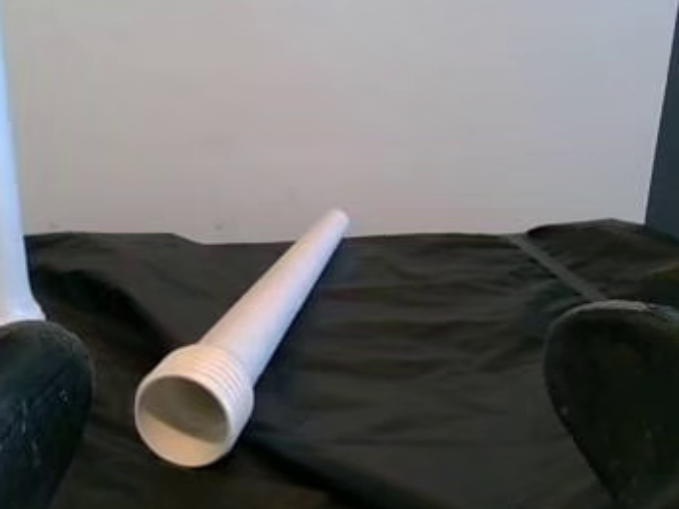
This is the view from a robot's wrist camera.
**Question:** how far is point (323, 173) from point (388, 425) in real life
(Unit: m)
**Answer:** 0.349

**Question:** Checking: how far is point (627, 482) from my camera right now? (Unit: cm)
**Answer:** 8.8

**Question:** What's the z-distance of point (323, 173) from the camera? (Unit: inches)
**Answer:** 27.3

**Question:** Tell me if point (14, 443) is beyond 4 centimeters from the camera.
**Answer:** Yes.

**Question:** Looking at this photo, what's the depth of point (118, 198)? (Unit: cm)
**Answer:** 66.0

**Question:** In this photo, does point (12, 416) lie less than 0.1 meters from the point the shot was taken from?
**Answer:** Yes.

